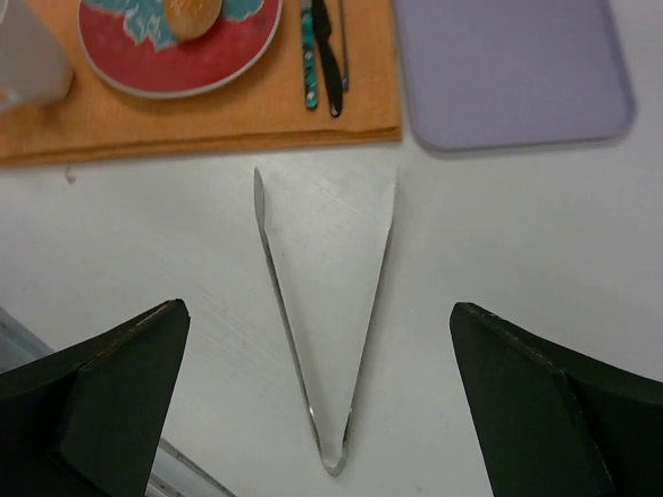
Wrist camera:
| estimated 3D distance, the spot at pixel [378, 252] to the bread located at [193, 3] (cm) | 28.9 |
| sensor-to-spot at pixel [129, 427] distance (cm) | 10.7 |
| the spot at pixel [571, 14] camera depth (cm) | 45.4 |
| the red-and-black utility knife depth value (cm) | no red-and-black utility knife visible |
